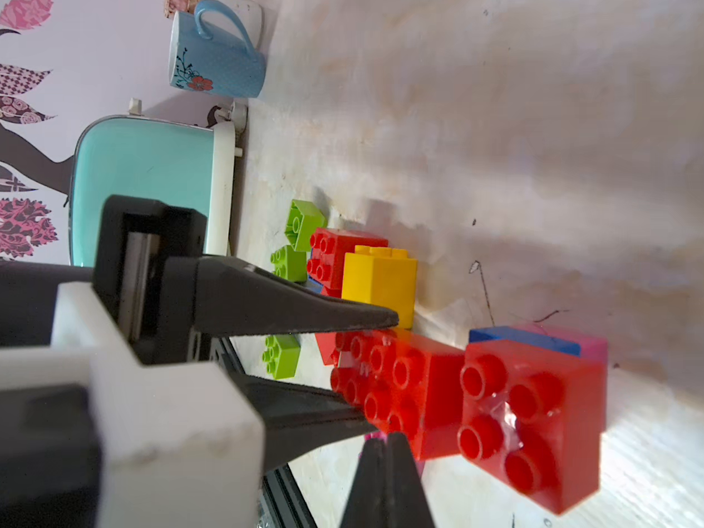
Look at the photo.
Q: If I'm looking through this camera, how far away is the spot at (107, 157) (millimetres)? Digits only.
A: 489
Q: Between the yellow brick at pixel (381, 282) and the spot at (76, 93), what's closest to the camera?
A: yellow brick at pixel (381, 282)
Q: Length of the straight line joining the yellow brick at pixel (381, 282) and the spot at (500, 95) (millimetres)? Digits only.
A: 107
Q: Is the spot at (628, 68) further away from the camera than the spot at (500, 95)? (yes/no)
A: no
Q: Would the spot at (300, 80) be farther from the viewpoint than the spot at (398, 191)? (yes/no)
A: yes
Q: distance camera the spot at (411, 256)
Give it in millimetres. Digits only.
A: 224
